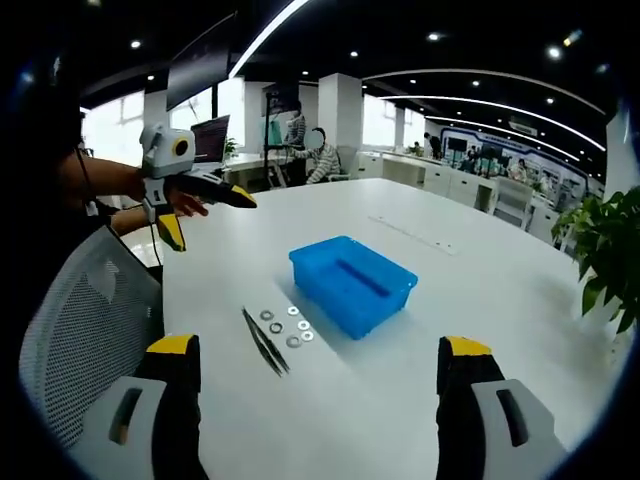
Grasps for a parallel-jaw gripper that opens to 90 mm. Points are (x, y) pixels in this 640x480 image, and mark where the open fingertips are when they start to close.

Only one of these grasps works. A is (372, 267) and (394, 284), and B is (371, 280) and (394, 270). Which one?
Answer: B

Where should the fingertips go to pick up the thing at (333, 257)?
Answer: [[380, 298], [408, 318]]

